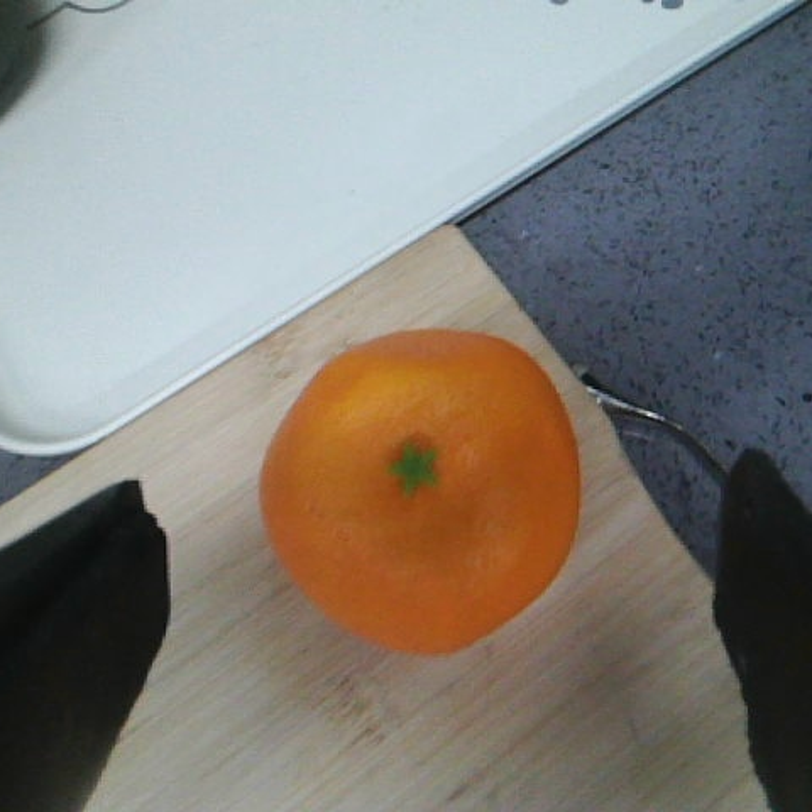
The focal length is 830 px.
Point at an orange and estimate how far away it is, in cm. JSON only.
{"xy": [420, 472], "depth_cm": 17.8}
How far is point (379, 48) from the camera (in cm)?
30.1
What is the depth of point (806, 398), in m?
0.245
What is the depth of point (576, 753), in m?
0.208
